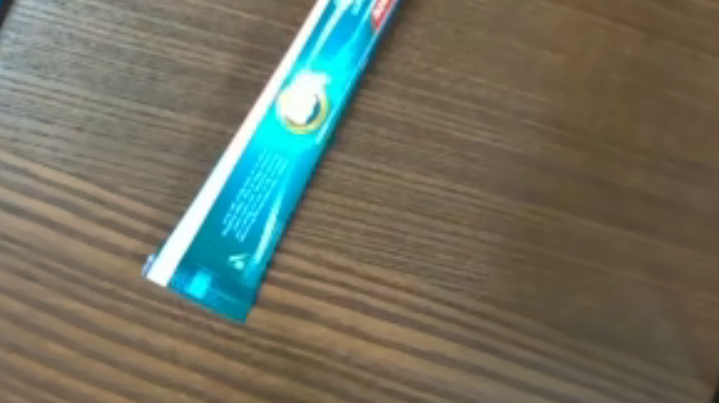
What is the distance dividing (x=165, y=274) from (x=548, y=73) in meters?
0.138

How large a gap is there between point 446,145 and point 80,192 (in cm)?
11.5

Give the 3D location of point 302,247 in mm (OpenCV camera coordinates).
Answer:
(-18, 14, 258)

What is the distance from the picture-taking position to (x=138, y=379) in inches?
10.01

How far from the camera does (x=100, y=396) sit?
253mm

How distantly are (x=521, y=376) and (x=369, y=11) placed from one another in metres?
0.129

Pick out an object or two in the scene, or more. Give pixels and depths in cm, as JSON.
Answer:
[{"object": "worktop", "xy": [528, 401], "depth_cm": 27.5}, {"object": "toothpaste tube", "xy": [294, 103], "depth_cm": 23.6}]

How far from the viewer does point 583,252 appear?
10.75 inches

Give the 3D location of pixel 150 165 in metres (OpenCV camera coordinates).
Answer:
(-0.065, -0.011, 0.247)

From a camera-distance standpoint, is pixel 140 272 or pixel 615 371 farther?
pixel 615 371

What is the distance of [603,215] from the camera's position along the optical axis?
0.895ft

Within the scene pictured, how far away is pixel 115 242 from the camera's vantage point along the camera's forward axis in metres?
0.248

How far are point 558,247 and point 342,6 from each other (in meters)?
0.108

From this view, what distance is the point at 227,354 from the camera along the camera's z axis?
0.258m

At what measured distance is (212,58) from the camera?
0.247 meters

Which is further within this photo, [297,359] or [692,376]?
[692,376]

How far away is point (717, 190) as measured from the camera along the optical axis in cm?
27.8
